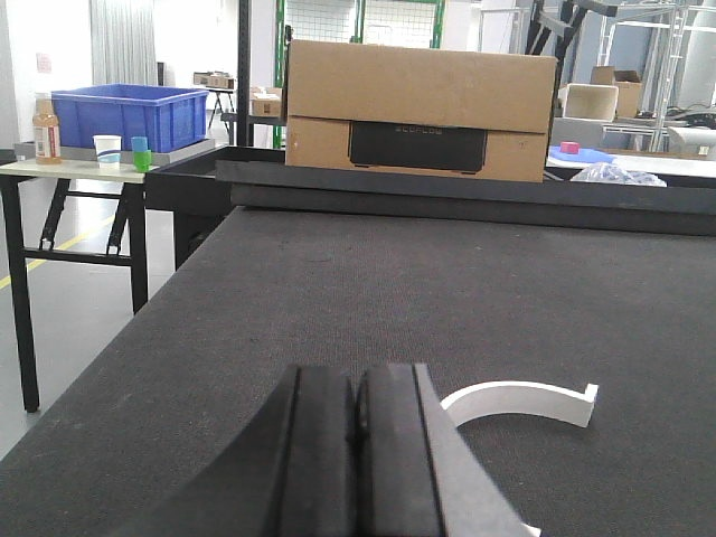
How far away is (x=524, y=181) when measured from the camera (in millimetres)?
932

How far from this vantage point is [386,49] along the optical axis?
92.8 cm

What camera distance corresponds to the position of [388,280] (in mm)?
662

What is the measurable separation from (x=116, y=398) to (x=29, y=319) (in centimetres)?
126.3

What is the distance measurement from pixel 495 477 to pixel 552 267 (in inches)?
17.79

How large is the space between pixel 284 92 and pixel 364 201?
9.07 inches

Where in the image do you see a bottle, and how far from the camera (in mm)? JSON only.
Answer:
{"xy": [45, 130], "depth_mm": 1352}

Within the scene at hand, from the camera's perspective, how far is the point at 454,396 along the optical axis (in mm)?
387

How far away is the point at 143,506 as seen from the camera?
0.306m

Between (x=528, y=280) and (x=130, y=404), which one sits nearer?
(x=130, y=404)

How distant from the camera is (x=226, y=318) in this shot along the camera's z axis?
53.8 cm

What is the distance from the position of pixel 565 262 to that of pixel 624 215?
253mm

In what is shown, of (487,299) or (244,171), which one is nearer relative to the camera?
(487,299)

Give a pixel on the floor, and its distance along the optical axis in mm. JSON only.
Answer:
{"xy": [67, 324], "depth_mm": 2156}

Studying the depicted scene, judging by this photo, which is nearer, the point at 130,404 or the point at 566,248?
the point at 130,404

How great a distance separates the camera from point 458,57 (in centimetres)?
91.9

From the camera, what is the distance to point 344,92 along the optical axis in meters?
0.925

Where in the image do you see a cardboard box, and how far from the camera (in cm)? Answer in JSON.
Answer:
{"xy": [420, 110], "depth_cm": 93.1}

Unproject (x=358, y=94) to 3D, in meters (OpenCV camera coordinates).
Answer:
(0.022, -0.248, 0.926)

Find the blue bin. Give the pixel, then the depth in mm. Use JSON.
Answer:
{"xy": [120, 119], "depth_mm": 1432}

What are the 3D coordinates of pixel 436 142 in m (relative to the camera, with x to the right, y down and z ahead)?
(0.155, -0.172, 0.944)
